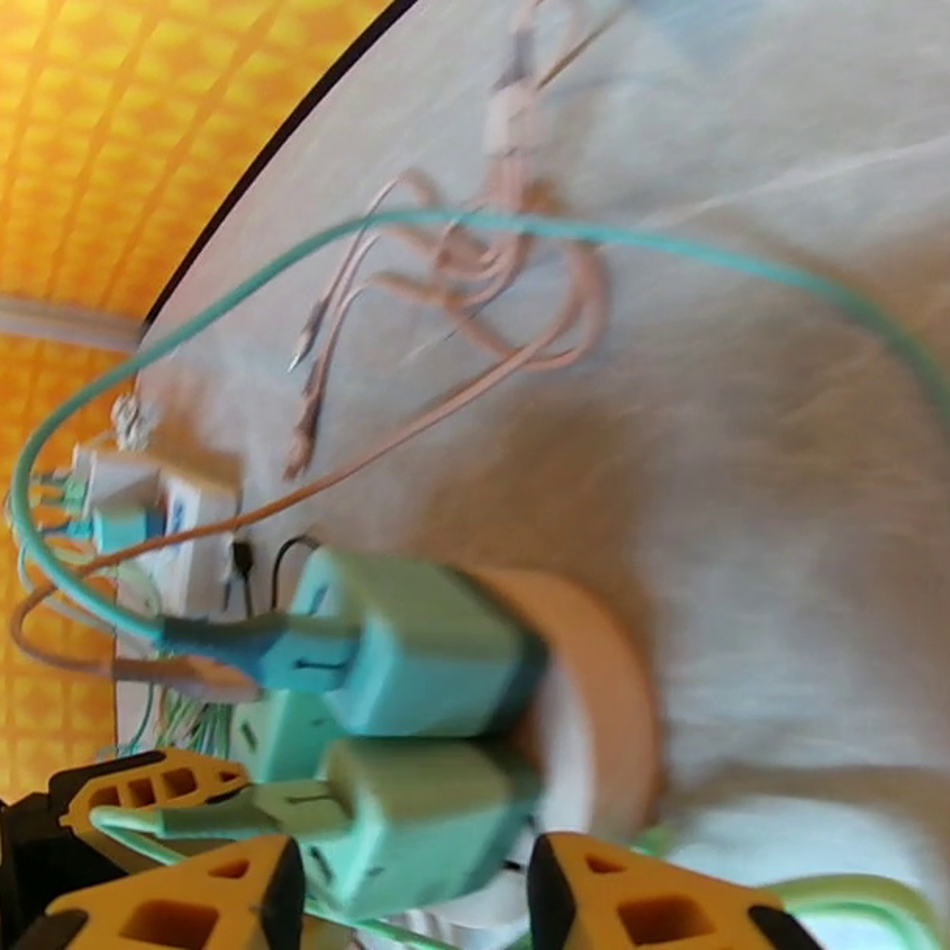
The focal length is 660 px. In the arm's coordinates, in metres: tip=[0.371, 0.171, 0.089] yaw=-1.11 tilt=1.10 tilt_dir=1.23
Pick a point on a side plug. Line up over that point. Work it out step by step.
Side plug: at (432, 813)
Going straight down, the gripper lands at: (696, 761)
Offset right in the picture ~ -0.024 m
Offset up in the picture ~ -0.004 m
Picture right, in the arm's axes = (cos(yaw), sin(yaw)) = (cos(-1.11), sin(-1.11)) = (0.445, -0.896)
Picture up, in the arm's axes = (-sin(yaw), cos(yaw)) = (0.896, 0.445)
Move = offset right * picture right + offset up * picture up = -0.024 * (0.445, -0.896) + (-0.004) * (0.896, 0.445) = (-0.014, 0.020) m
New position = tip + move = (0.371, 0.171) + (-0.014, 0.020) = (0.357, 0.191) m
Distance to move = sqrt((-0.014)**2 + 0.020**2) = 0.024 m
Lined up already (within 0.02 m)? 0.024 >= 0.02, so no
